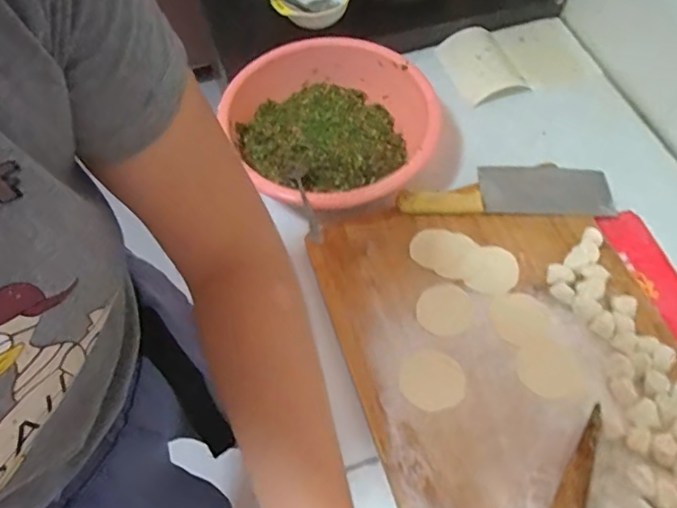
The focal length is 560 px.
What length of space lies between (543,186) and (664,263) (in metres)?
0.18

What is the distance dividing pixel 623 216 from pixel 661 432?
0.30m

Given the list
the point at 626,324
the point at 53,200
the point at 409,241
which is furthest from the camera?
the point at 409,241

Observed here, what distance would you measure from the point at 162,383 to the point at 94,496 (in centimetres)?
10.2

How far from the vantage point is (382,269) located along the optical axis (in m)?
0.71

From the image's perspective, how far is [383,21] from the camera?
0.88m

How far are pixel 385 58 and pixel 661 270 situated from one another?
469 millimetres

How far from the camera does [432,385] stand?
63.0 centimetres

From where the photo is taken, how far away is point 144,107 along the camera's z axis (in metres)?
0.27

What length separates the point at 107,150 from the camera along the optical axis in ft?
0.94

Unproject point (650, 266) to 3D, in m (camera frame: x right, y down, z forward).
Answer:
(0.396, 0.016, 0.711)

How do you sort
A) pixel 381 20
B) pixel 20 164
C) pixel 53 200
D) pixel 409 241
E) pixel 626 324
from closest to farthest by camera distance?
1. pixel 20 164
2. pixel 53 200
3. pixel 626 324
4. pixel 409 241
5. pixel 381 20

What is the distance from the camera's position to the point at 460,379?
0.63 m

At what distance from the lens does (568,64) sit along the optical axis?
916 mm

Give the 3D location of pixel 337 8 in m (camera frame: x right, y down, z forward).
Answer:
(-0.001, -0.394, 0.899)

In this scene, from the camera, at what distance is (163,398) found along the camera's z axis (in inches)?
19.82

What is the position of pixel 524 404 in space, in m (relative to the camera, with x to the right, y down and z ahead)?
(0.205, 0.165, 0.617)

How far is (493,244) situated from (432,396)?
0.709 ft

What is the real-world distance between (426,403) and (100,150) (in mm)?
457

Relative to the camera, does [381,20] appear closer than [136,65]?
No

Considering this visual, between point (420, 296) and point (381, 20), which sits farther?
point (381, 20)

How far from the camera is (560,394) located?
614 mm

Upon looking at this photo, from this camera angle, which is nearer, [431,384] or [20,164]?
[20,164]
